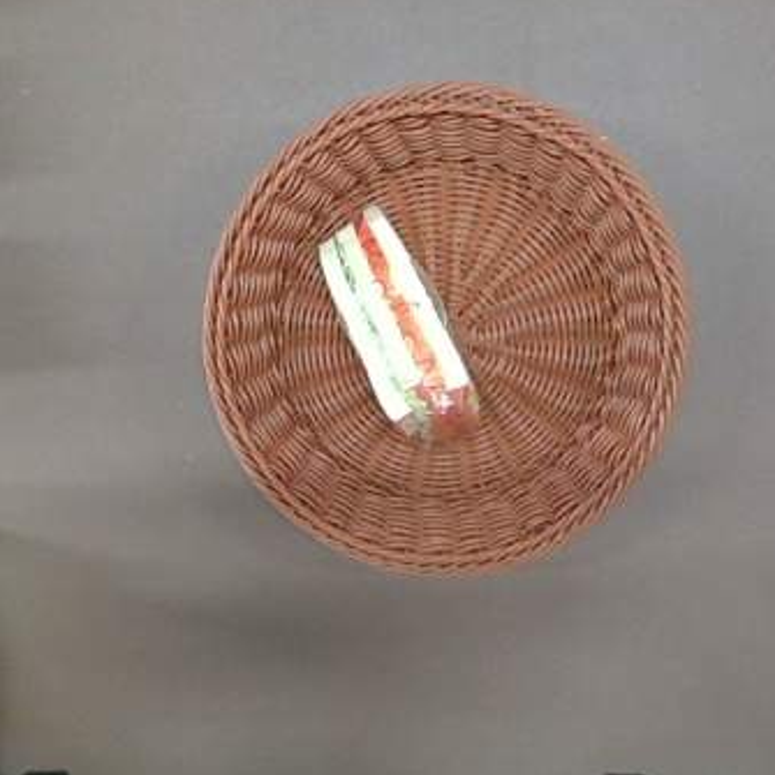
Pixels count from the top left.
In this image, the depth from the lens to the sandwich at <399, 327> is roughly 49.4 cm.
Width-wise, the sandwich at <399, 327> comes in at 5.3 cm.
